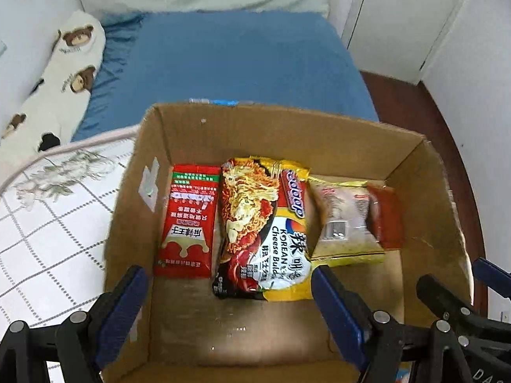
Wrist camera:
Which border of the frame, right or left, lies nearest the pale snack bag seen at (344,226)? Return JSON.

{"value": "right"}

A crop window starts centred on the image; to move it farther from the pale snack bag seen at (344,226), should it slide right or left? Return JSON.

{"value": "left"}

